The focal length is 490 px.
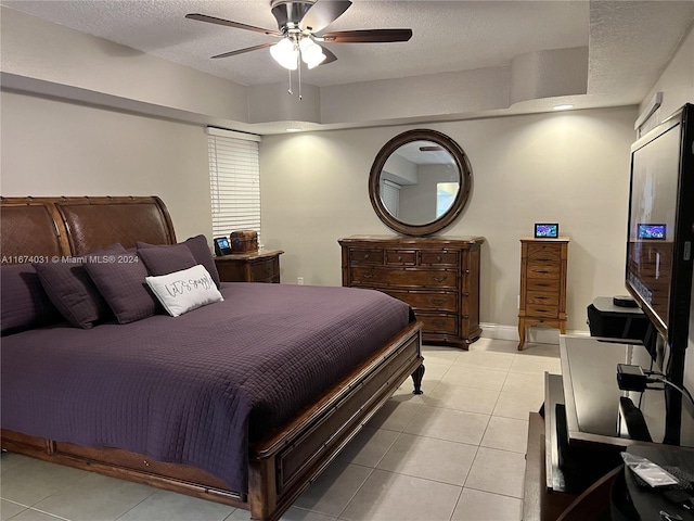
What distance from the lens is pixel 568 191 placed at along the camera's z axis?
4633 millimetres

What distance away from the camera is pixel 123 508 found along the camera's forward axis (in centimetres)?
231

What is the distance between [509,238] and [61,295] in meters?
3.90

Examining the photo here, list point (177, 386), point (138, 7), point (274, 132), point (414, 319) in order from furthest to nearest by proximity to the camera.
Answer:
point (274, 132), point (414, 319), point (138, 7), point (177, 386)

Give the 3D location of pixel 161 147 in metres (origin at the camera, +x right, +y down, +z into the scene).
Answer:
(-1.68, -1.02, 4.41)

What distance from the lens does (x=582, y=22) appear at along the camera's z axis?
3279 mm

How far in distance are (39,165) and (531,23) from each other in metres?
3.52

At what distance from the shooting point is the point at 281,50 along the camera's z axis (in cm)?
284

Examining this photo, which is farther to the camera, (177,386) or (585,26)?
(585,26)

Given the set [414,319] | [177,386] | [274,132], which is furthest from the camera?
[274,132]

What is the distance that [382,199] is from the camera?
533 centimetres

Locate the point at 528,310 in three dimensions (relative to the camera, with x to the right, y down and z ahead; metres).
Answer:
(1.68, 0.47, 4.53)

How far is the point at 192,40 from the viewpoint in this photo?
11.7 feet

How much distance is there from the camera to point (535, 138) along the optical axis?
15.4 ft

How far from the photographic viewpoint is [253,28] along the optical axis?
2703 mm

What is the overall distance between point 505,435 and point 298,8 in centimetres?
277

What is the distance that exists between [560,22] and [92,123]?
11.4ft

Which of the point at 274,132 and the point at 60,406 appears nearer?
the point at 60,406

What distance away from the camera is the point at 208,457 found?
1.85m

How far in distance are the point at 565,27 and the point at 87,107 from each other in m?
3.54

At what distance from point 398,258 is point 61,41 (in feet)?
10.5

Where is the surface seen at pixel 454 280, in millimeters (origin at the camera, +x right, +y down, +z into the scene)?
(1020, 190, 4625)
